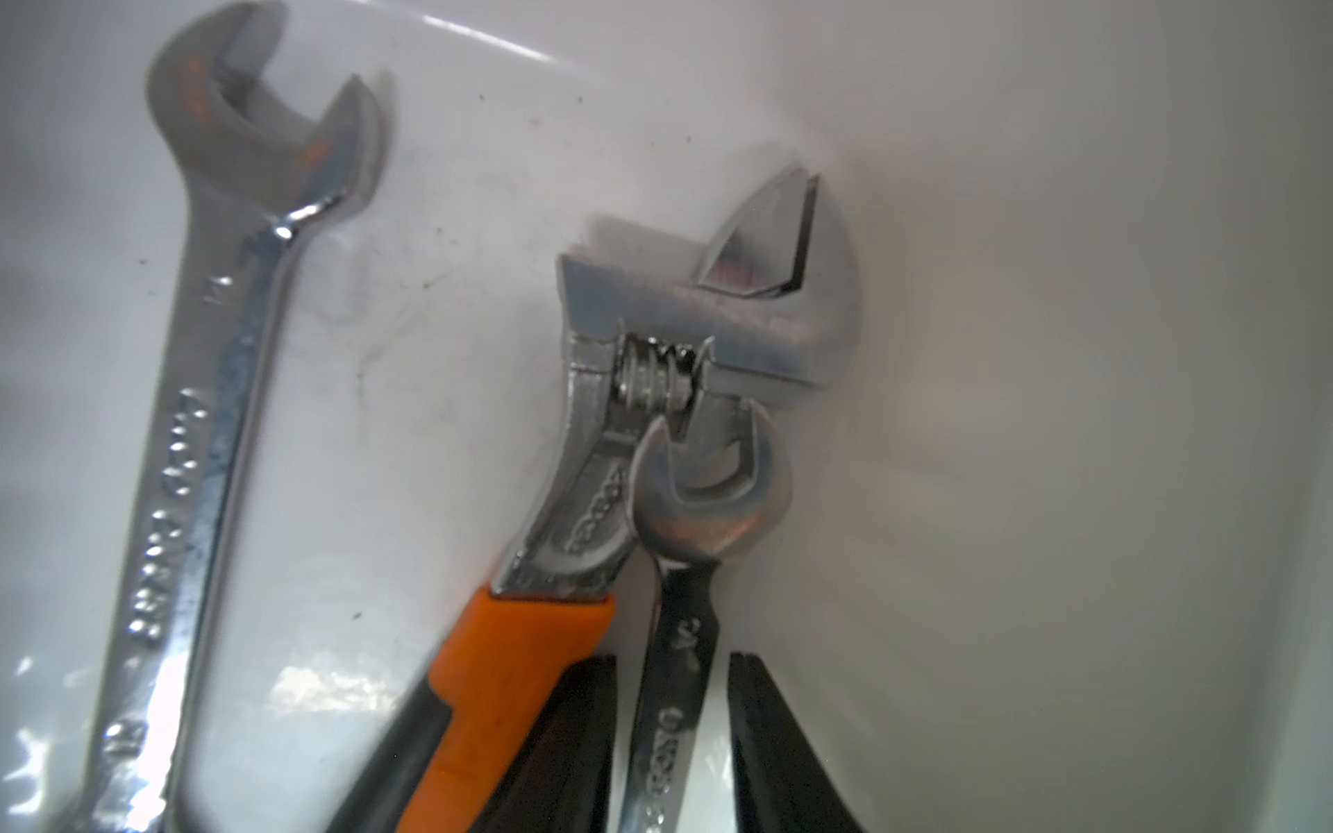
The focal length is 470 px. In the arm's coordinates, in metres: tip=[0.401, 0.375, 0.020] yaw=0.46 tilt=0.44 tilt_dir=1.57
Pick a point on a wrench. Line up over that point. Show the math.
Wrench: at (271, 189)
Where the gripper would land: (666, 680)
Gap right in the picture ~ -0.065 m
Gap up in the picture ~ 0.085 m
Picture right, in the arm's axes = (cos(yaw), sin(yaw)) = (cos(0.46), sin(0.46)) = (0.896, 0.444)
Picture up, in the arm's axes = (-sin(yaw), cos(yaw)) = (-0.444, 0.896)
Move = gap right * picture right + gap up * picture up = -0.065 * (0.896, 0.444) + 0.085 * (-0.444, 0.896) = (-0.096, 0.047) m
Target = tip + move = (0.401, 0.375) + (-0.096, 0.047) = (0.305, 0.422) m
Length of the move = sqrt((-0.096)**2 + 0.047**2) = 0.107 m
Already lined up (within 0.02 m)? 0.107 >= 0.02, so no
